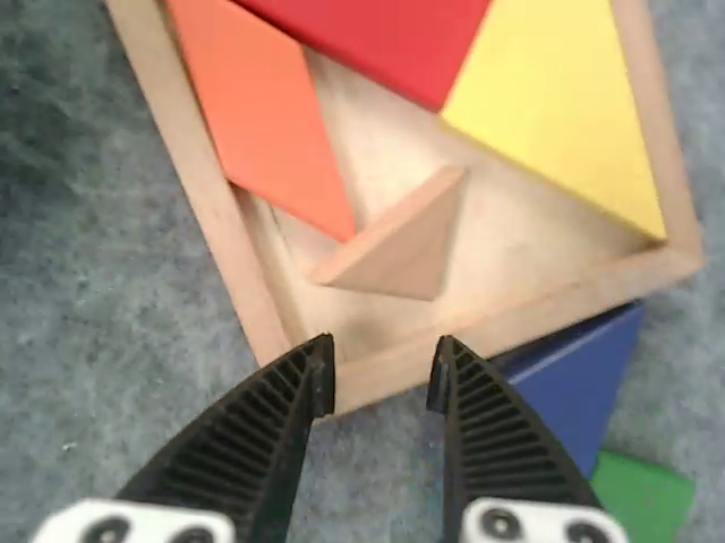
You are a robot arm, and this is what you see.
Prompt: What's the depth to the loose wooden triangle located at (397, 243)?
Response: 126 mm

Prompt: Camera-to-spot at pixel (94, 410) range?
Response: 129 mm

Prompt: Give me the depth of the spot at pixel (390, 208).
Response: 128 mm

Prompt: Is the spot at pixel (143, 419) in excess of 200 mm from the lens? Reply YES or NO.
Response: NO

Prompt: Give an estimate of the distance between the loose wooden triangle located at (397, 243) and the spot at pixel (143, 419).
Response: 79 mm

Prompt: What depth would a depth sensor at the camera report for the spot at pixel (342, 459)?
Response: 141 mm

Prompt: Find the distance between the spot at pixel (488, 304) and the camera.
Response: 136 mm

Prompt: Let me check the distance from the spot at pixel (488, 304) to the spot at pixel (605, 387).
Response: 40 mm

